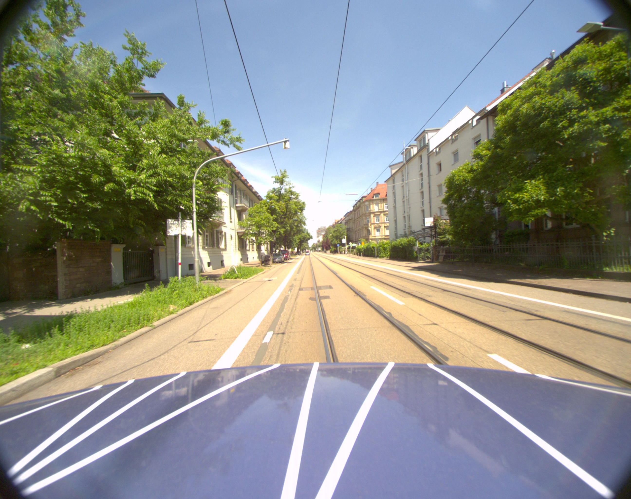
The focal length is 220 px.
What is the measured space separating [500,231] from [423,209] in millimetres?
14054

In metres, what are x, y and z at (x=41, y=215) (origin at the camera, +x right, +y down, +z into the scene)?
(-7.69, -1.00, 6.18)

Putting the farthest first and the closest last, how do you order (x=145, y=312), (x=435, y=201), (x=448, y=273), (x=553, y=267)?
(x=435, y=201) → (x=448, y=273) → (x=553, y=267) → (x=145, y=312)

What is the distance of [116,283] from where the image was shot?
10.0 metres

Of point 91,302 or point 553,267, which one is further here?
point 553,267

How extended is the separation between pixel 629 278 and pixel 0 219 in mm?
19901

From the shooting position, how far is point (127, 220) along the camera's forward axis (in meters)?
9.52

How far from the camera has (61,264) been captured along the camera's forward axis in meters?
7.95

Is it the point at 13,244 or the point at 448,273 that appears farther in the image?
the point at 448,273

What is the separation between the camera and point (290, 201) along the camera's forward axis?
27.6 m

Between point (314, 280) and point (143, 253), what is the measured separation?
1053 centimetres

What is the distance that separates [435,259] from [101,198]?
2163cm

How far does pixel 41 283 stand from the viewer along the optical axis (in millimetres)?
8166

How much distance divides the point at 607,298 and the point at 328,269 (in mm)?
14075

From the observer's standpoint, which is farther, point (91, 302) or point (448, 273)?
point (448, 273)

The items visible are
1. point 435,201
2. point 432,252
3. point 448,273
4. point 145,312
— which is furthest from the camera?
point 435,201

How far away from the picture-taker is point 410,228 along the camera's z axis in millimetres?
36310

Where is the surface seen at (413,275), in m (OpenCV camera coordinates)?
(5.55, 1.33, 12.68)

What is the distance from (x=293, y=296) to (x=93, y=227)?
709 centimetres

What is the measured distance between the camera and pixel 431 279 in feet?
35.5

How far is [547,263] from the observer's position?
11.7 meters

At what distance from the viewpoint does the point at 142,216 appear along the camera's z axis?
373 inches

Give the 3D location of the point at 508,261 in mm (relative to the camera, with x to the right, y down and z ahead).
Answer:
(12557, 587, 14529)
